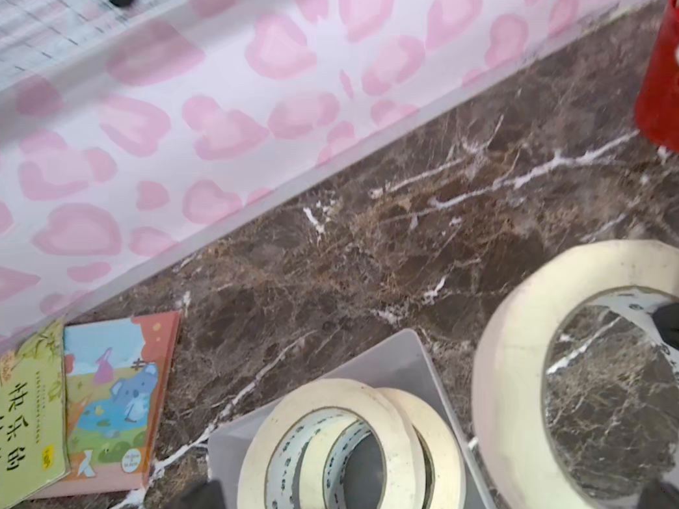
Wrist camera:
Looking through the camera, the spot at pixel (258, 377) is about 419 millimeters away.
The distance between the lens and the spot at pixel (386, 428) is 279 millimeters.
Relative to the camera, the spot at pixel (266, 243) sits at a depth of 485 millimeters.
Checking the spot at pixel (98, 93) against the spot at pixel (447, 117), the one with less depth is the spot at pixel (98, 93).
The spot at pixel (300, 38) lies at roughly 418 millimeters from the camera.
